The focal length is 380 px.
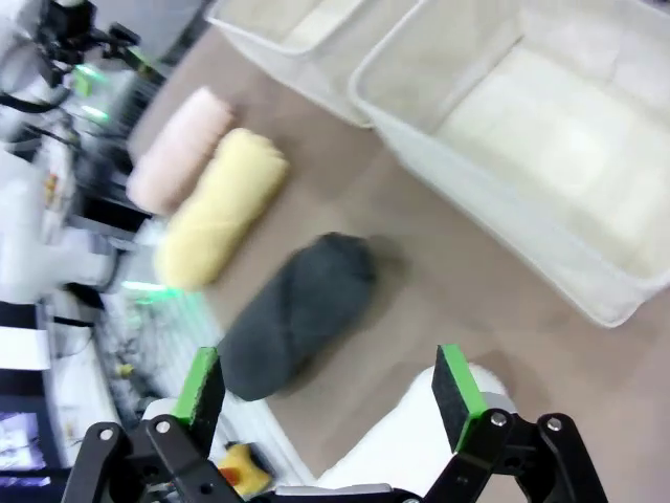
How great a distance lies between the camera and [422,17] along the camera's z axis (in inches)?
11.24

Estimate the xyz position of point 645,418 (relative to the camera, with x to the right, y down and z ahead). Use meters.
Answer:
(0.250, 0.129, 0.214)

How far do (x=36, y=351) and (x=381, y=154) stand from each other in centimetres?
109.1

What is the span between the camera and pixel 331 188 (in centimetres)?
43.4

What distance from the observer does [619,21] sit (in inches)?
8.41

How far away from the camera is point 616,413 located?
0.230 meters

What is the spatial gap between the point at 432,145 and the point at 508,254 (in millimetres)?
136

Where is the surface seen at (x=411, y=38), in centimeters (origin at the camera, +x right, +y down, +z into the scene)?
(6.8, -19.6, 29.5)

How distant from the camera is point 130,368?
31.47 inches

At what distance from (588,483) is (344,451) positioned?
32.6 cm

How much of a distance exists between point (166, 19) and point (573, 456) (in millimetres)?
1453

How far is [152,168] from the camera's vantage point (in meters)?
0.542

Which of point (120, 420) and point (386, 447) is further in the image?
point (120, 420)

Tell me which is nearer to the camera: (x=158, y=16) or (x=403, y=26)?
(x=403, y=26)

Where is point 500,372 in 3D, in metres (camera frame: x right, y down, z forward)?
(0.141, 0.097, 0.294)

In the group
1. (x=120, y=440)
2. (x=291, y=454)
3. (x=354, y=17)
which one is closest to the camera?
(x=120, y=440)

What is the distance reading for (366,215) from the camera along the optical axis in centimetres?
40.1

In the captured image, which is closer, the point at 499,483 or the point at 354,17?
the point at 499,483

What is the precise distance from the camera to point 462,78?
0.350 m

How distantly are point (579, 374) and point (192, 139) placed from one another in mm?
567

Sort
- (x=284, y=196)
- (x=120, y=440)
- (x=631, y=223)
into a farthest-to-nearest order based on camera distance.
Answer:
(x=284, y=196) → (x=631, y=223) → (x=120, y=440)

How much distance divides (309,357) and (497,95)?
1.121ft

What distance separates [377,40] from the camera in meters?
0.319
